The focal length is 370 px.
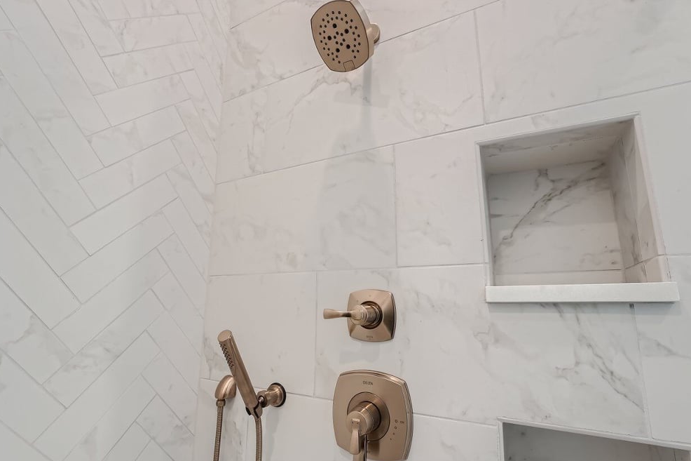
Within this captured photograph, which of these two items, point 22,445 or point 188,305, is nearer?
point 22,445

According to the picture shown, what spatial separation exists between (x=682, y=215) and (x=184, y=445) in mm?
1185

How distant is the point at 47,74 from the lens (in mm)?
754

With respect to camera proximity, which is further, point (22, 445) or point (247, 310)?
point (247, 310)

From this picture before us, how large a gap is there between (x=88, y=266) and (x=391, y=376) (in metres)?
0.70

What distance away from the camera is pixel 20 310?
2.19 feet

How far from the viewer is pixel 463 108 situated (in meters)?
0.83

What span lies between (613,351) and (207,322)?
3.11 feet

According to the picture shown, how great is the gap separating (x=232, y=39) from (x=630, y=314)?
1.34 m

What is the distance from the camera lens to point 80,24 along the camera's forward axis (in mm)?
828

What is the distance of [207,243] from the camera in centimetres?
111

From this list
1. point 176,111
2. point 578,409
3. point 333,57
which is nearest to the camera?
point 578,409

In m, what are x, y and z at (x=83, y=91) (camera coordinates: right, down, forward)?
(-0.60, -0.31, 0.82)

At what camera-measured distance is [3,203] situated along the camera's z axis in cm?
67

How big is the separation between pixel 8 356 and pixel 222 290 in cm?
49

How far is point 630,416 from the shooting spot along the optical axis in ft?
2.01

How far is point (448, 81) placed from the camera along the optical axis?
86 centimetres

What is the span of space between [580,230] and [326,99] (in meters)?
0.69

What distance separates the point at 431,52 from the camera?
898 mm

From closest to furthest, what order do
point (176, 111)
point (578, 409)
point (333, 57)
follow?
1. point (578, 409)
2. point (333, 57)
3. point (176, 111)

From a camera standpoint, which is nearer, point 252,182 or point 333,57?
point 333,57

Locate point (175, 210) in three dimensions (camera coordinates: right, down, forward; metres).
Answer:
(-0.48, -0.05, 1.02)

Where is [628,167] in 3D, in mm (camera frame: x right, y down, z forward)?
(525, -116, 733)
